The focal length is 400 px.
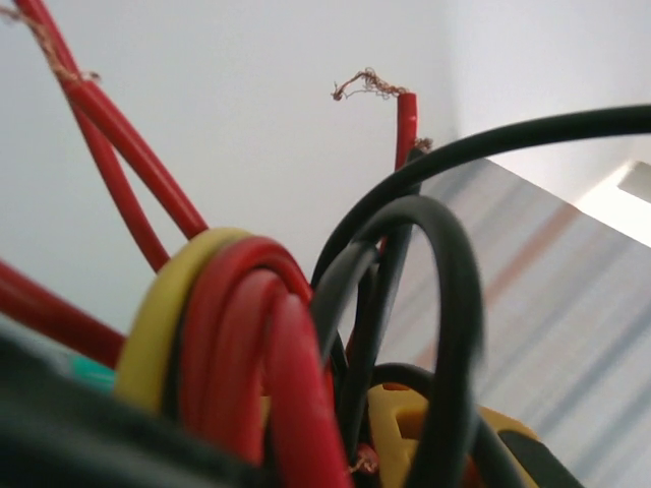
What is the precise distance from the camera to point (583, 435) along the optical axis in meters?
0.666

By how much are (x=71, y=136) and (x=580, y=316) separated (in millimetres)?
888

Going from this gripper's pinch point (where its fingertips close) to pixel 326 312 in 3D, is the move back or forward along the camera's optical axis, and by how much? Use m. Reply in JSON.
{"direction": "back", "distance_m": 0.031}

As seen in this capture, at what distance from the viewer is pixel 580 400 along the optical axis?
689 millimetres

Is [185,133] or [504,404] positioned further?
[504,404]

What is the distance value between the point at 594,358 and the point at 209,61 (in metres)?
0.811

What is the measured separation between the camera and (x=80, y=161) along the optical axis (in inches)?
20.09

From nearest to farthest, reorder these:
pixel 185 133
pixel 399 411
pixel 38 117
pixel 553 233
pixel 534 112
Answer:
pixel 399 411
pixel 38 117
pixel 185 133
pixel 553 233
pixel 534 112

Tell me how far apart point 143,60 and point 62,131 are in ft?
0.435

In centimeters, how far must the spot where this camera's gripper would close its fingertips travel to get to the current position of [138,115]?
53.5

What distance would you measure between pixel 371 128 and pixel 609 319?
0.577 m

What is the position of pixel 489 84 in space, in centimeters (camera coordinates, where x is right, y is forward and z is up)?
(40.8, 95.5, 38.0)

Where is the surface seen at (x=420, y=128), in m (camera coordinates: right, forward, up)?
(0.224, 0.892, 0.254)

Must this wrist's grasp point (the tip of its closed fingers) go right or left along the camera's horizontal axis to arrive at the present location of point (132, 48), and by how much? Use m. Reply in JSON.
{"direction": "left", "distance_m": 0.230}

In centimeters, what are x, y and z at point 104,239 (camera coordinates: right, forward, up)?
(-32.6, 59.0, 0.3)

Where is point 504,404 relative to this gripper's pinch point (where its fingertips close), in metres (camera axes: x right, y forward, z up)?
(0.338, 0.635, -0.268)

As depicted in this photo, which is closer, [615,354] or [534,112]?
[615,354]

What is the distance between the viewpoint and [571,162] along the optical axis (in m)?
1.527

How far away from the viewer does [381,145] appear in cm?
85.0

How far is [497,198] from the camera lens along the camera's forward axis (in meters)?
0.915

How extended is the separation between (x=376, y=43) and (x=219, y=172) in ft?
1.169

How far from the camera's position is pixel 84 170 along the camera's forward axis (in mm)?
520

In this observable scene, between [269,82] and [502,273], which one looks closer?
[269,82]

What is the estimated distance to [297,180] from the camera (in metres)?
0.760

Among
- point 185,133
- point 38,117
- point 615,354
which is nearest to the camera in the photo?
point 38,117

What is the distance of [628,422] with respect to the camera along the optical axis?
652mm

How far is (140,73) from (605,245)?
2.877ft
